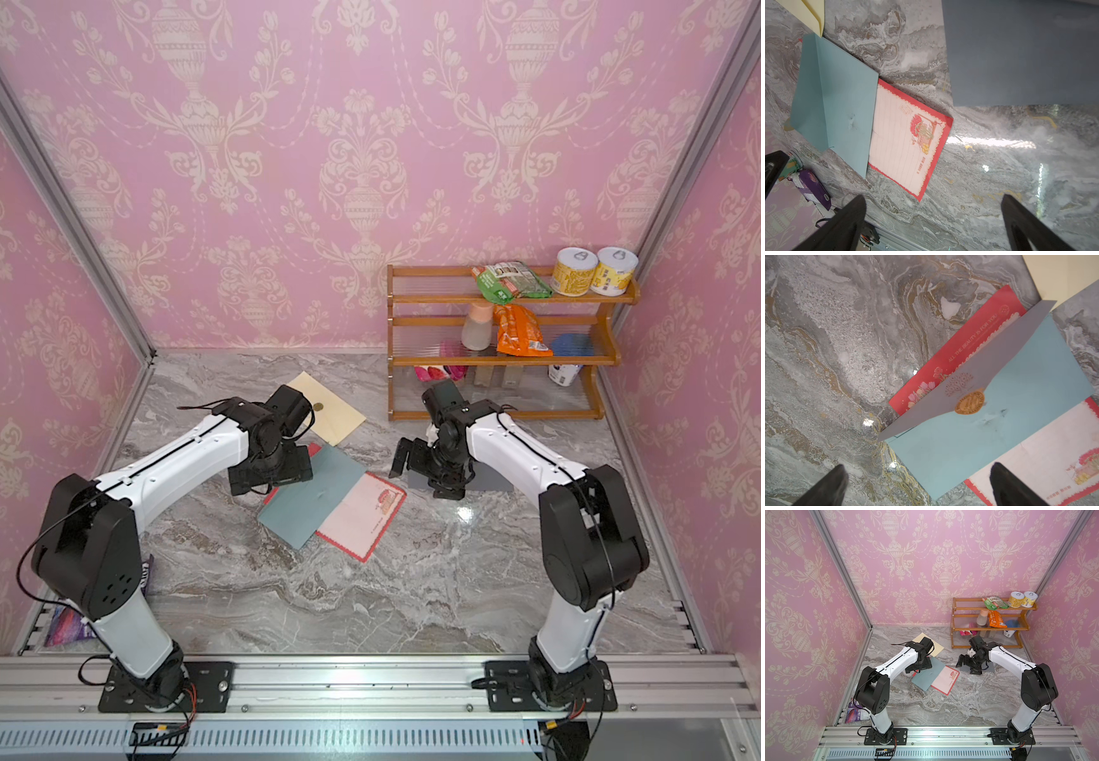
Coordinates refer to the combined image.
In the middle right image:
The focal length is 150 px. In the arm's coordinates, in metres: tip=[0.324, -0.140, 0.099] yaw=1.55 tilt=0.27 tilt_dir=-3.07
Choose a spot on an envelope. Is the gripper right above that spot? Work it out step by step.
Envelope: at (996, 421)
Where the gripper would land: (921, 415)
Gap right in the image ~ 0.089 m
Gap up in the image ~ -0.005 m
Image right, in the arm's axes = (cos(yaw), sin(yaw)) = (cos(1.55), sin(1.55)) = (0.021, 1.000)
Image up, in the arm's axes = (-sin(yaw), cos(yaw)) = (-1.000, 0.021)
Move = gap right * image right + gap up * image up = 0.089 * (0.021, 1.000) + (-0.005) * (-1.000, 0.021) = (0.007, 0.089) m
Goal = tip + move = (0.324, -0.140) + (0.007, 0.089) = (0.331, -0.051) m
Length of the move = sqrt(0.007**2 + 0.089**2) = 0.089 m
Lined up (within 0.02 m)? 0.089 >= 0.02, so no
